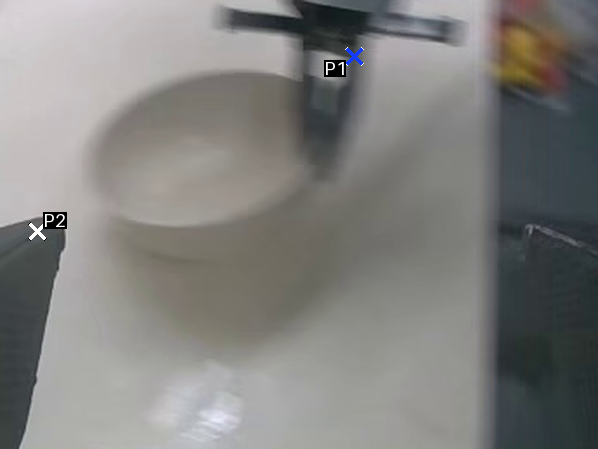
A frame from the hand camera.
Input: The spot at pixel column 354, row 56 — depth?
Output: Roughly 0.331 meters.
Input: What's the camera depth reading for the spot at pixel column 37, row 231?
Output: The camera is 0.087 meters from the spot at pixel column 37, row 231.
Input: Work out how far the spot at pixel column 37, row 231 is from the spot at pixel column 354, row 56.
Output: Around 0.265 meters.
